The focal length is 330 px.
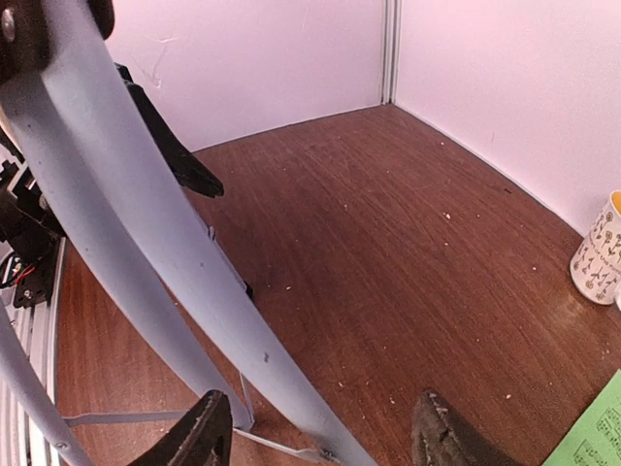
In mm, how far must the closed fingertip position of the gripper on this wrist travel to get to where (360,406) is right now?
191

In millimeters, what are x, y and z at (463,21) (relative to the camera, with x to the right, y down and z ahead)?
(272, -384, 478)

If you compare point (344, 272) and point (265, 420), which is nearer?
point (265, 420)

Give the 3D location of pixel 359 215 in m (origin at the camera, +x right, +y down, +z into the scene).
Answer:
(0.058, -0.021, 0.433)

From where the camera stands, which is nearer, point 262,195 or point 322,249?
point 322,249

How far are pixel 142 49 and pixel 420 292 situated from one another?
0.58 meters

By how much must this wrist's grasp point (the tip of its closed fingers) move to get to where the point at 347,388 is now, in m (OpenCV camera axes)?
(0.027, 0.084, 0.174)

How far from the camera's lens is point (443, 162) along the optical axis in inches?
20.76

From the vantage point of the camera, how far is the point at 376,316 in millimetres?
319

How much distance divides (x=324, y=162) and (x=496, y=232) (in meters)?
0.29

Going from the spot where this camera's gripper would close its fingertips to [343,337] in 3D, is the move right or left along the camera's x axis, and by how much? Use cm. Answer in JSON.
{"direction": "right", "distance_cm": 2.5}

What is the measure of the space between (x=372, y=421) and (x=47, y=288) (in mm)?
423

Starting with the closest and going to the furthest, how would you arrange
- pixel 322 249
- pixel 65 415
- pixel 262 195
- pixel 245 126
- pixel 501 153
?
pixel 65 415 < pixel 322 249 < pixel 262 195 < pixel 501 153 < pixel 245 126

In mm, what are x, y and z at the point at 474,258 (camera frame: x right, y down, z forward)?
(194, 34, 369)

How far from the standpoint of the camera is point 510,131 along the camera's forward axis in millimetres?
485

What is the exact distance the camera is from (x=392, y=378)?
271mm

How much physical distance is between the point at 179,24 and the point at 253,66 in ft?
0.56

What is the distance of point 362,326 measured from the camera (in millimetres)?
312

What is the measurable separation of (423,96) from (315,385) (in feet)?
2.07

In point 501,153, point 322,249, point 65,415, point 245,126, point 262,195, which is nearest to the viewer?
point 65,415

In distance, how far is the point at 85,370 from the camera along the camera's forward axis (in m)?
0.27

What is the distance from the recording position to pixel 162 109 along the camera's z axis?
550 mm

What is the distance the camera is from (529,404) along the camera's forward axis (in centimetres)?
23.3

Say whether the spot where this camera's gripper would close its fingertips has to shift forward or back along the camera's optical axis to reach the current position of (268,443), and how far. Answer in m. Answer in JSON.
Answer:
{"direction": "forward", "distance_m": 0.138}

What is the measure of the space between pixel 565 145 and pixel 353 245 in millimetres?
371

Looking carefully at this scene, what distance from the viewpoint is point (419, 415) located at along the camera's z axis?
0.09 m

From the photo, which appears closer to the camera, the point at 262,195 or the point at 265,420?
the point at 265,420
